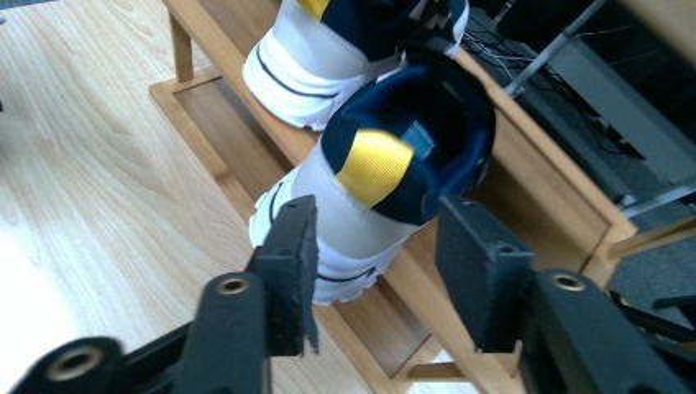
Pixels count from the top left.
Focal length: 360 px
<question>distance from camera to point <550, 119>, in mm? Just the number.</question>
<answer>1738</answer>
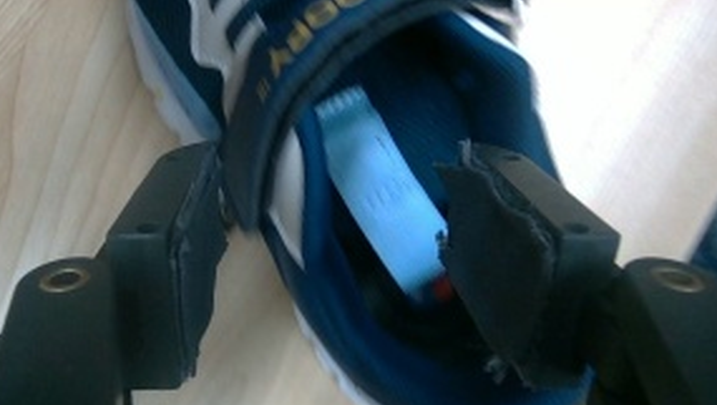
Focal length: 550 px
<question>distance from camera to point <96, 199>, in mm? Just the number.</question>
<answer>189</answer>
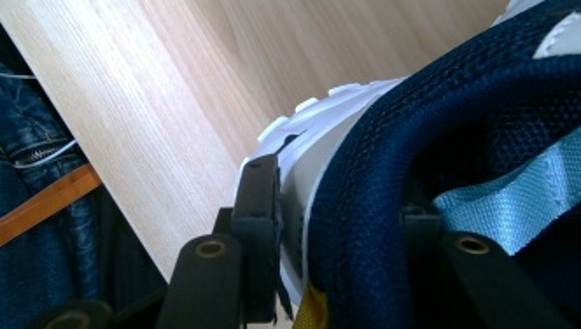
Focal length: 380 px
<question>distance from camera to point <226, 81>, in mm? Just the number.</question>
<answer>251</answer>
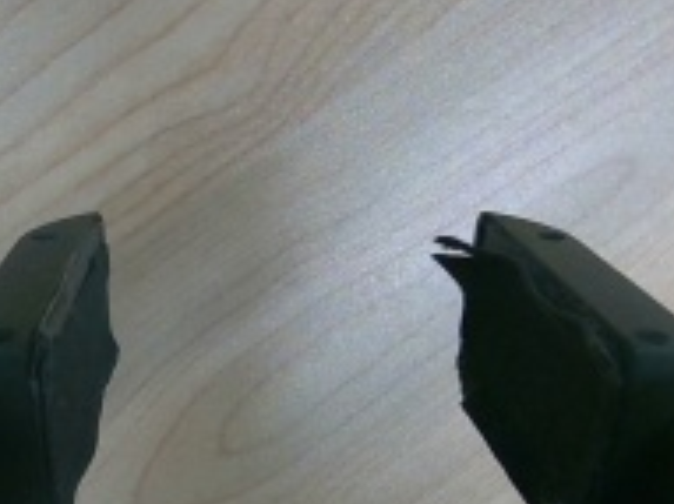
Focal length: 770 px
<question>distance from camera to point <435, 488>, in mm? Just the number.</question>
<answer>166</answer>
